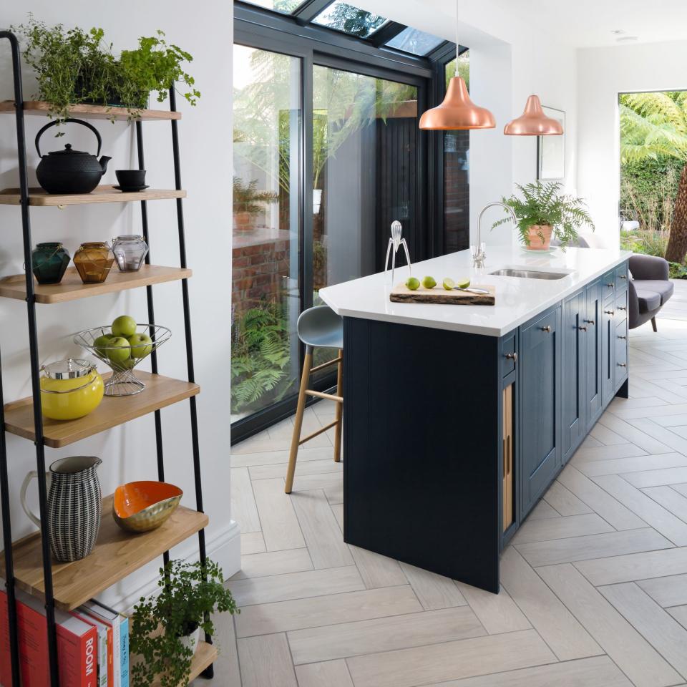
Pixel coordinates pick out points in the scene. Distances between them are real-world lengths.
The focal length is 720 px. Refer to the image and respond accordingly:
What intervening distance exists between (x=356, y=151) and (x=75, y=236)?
3.07 metres

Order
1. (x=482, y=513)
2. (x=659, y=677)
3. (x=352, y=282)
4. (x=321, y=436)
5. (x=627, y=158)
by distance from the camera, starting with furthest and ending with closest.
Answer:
1. (x=627, y=158)
2. (x=321, y=436)
3. (x=352, y=282)
4. (x=482, y=513)
5. (x=659, y=677)

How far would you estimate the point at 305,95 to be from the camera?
4.07m

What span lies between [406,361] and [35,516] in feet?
4.27

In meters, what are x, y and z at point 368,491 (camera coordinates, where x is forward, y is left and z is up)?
(2.76, -0.10, -0.57)

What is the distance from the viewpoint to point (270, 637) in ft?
7.47

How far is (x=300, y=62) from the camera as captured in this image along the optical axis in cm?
404

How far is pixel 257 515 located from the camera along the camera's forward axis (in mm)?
3111

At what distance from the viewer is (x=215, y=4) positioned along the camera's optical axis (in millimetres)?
2252

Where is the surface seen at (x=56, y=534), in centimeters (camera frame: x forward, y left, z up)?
(172, 68, -45)

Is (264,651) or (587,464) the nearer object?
(264,651)

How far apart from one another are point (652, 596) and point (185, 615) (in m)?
1.59

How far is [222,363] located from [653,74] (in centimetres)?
609

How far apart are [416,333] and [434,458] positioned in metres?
0.45

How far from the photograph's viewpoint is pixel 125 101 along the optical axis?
1699 mm

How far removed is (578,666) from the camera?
6.97 feet

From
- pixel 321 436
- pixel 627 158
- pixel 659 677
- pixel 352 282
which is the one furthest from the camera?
pixel 627 158

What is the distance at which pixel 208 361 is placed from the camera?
243cm

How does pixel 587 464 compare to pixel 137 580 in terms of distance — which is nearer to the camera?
pixel 137 580

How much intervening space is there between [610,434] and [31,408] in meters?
3.23

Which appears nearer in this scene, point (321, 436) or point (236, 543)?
point (236, 543)

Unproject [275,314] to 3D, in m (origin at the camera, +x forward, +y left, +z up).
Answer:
(4.14, 0.39, 0.17)

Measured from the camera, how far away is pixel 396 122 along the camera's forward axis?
17.0 feet
